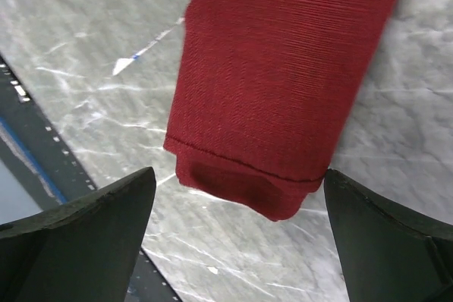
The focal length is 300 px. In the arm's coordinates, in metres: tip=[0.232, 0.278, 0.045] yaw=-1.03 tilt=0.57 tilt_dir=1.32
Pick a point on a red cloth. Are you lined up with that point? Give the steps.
Red cloth: pixel (284, 31)
Going straight down, the gripper lands at: (240, 173)
Gap right in the image ≈ 0.016 m
Gap up in the image ≈ 0.068 m
Image right, in the arm's axes = (cos(yaw), sin(yaw)) = (cos(-1.03), sin(-1.03)) = (0.515, -0.857)
Image up, in the arm's axes = (-sin(yaw), cos(yaw)) = (0.857, 0.515)
Move = gap right × image right + gap up × image up = 0.016 × (0.515, -0.857) + 0.068 × (0.857, 0.515) = (0.067, 0.021) m
Goal = tip + move = (0.232, 0.278) + (0.067, 0.021) = (0.299, 0.299) m
Length of the move = √(0.067² + 0.021²) = 0.070 m
Lined up (within 0.02 m)? 0.070 ≥ 0.02, so no
